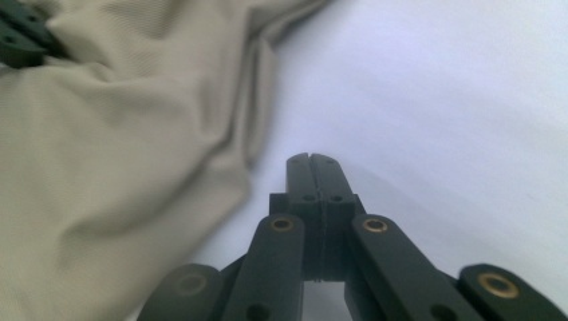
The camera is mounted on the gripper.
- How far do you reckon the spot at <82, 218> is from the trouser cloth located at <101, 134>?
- about 3.3cm
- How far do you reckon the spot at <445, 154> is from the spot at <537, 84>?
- about 6.2cm
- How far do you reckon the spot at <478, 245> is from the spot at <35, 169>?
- about 16.2cm
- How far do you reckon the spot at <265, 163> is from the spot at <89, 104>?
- about 7.3cm
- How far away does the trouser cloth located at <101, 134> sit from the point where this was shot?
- about 10.6cm
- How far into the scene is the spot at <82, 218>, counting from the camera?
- about 8.9cm
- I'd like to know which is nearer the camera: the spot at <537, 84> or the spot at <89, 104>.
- the spot at <89, 104>
